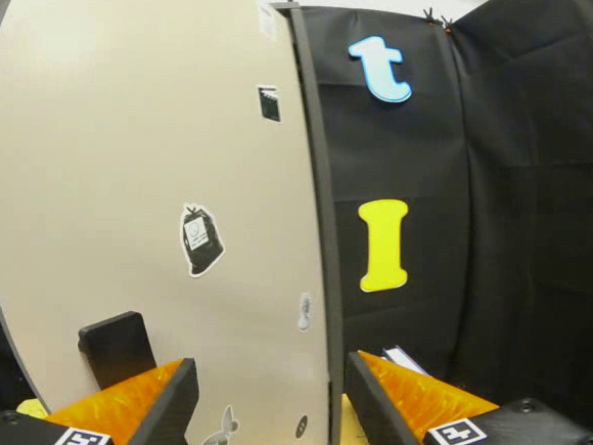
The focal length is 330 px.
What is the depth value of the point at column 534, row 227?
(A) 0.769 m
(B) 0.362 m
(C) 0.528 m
A
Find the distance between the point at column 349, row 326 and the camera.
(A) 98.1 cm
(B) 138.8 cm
A
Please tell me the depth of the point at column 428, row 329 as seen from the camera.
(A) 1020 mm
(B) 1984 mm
A
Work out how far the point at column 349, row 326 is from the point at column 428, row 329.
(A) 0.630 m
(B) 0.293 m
B
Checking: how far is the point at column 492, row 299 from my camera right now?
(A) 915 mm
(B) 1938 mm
A
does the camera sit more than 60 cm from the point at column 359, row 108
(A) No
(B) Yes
B
